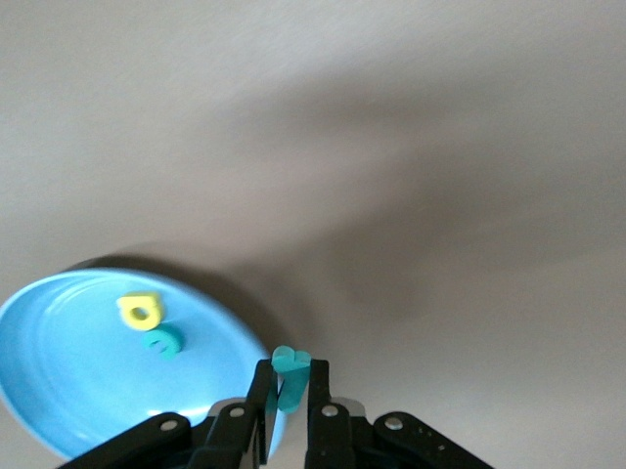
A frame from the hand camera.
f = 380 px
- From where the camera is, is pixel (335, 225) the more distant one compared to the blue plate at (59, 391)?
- No.
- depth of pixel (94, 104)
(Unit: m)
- 0.197 m.
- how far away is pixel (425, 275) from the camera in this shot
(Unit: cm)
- 22.4 cm.
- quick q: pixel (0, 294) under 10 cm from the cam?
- No.
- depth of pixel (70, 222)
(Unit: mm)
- 227 mm.
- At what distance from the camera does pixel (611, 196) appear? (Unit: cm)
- 19.7 cm.
